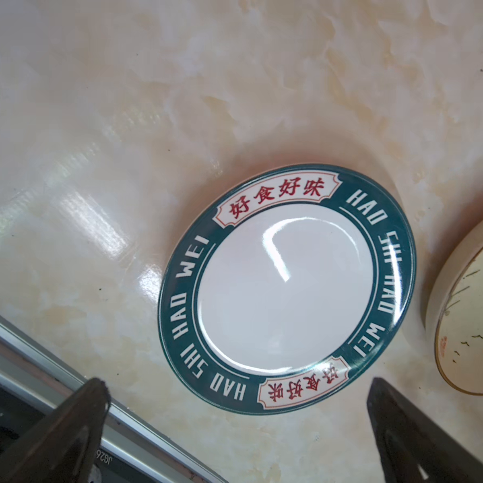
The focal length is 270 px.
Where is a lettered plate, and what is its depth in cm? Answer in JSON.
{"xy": [289, 282], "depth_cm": 19.2}
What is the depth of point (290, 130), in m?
0.161
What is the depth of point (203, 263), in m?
0.169
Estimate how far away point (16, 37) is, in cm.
12.3
